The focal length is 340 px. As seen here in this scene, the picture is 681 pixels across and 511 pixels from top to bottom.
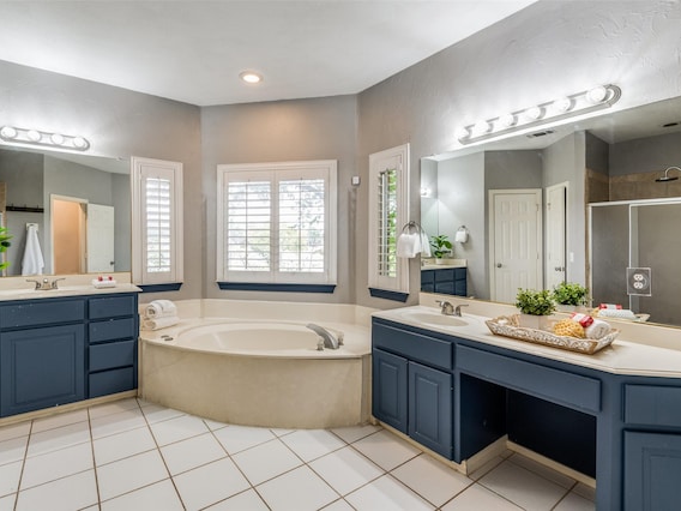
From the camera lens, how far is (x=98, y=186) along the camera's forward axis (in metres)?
3.00

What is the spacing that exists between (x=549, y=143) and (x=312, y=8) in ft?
5.44

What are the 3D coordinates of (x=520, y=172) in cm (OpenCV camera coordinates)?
(115, -53, 225)

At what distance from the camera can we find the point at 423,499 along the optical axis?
1.76m

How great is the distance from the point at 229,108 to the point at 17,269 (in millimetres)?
2333

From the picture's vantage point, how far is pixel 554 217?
2.09m

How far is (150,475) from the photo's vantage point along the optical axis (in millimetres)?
1858

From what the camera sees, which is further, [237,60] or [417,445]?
[237,60]

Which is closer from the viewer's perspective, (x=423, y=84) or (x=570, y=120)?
(x=570, y=120)

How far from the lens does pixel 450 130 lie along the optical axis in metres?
2.57

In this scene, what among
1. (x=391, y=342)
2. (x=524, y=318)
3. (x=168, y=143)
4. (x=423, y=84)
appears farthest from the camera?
(x=168, y=143)

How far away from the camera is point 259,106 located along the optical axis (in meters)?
3.41

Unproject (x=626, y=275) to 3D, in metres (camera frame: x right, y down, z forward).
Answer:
(1.47, 0.10, 1.84)

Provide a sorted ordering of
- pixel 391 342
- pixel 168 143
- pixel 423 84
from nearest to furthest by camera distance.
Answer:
pixel 391 342, pixel 423 84, pixel 168 143

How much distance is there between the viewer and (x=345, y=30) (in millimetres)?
2337

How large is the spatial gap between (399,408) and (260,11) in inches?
105

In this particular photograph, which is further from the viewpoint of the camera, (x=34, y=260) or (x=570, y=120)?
(x=34, y=260)

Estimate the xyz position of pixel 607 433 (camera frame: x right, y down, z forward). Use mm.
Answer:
(1085, 727, 1447)

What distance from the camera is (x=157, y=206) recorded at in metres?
3.26

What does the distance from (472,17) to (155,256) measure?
322 cm

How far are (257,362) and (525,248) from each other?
193 centimetres

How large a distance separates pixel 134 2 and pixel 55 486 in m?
2.79

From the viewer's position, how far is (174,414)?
255 centimetres
